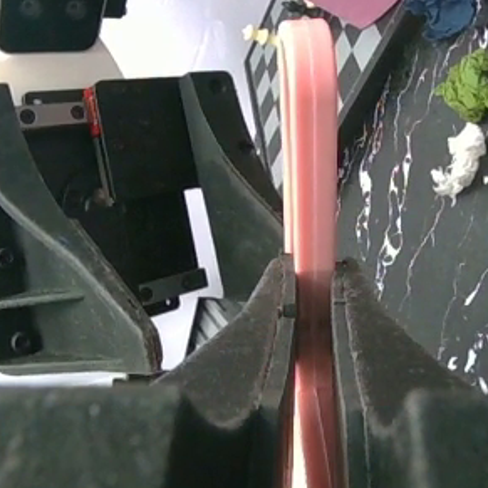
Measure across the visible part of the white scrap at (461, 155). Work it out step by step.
Real size ≈ 5.2 cm
Edges: (442, 195), (477, 126)
Apparent size = √((477 − 442)² + (195 − 126)²) = 77 px
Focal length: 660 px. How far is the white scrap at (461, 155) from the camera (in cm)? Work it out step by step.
Distance from the camera = focal length × real size ÷ apparent size = 660 × 5.2 ÷ 77 = 44.6 cm
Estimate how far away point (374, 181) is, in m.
0.543
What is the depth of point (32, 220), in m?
0.204
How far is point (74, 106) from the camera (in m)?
0.260
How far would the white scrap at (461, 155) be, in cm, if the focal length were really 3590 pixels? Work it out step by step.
Distance from the camera = focal length × real size ÷ apparent size = 3590 × 5.2 ÷ 77 = 242.4 cm
